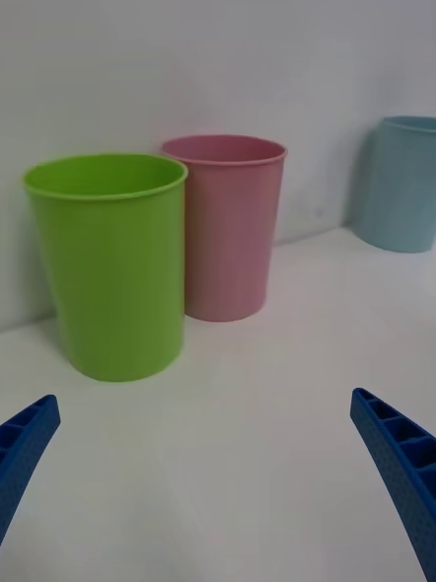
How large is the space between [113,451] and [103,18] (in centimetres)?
46.1

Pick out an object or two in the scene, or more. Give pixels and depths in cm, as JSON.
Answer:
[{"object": "pink bin", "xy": [227, 233], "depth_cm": 47.6}]

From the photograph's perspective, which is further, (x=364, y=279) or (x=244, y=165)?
(x=364, y=279)

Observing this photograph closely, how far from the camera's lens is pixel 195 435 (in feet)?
1.268

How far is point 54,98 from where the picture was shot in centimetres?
43.3

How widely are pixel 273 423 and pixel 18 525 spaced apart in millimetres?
245

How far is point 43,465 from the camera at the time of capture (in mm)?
349

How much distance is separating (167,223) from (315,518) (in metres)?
0.290

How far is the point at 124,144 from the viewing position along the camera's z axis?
0.503 meters

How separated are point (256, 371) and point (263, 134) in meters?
0.379

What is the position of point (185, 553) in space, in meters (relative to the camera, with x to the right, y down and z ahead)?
(-0.025, 0.202, 0.293)

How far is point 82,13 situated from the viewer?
0.412 meters

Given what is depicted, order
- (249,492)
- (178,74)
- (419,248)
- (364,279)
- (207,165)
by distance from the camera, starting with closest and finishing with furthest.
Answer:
1. (249,492)
2. (207,165)
3. (178,74)
4. (364,279)
5. (419,248)

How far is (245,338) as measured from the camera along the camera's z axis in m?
0.515

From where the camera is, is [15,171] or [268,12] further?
[268,12]

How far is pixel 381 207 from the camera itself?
0.736 meters

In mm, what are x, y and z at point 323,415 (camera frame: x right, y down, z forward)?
(111, 132, 412)

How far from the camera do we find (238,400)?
1.397 ft
